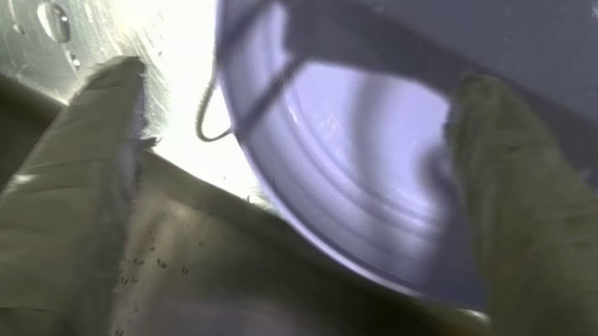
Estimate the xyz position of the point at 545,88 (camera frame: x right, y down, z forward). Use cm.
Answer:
(8.5, -2.8, 21.0)

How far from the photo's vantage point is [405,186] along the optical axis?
0.757ft

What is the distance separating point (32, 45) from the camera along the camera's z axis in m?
0.241

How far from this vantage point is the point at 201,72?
0.234m

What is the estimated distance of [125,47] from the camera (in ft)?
0.761

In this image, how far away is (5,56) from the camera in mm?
247

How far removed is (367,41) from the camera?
20.8 centimetres

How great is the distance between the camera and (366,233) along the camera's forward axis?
0.741ft

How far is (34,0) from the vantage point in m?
0.229

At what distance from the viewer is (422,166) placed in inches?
8.97
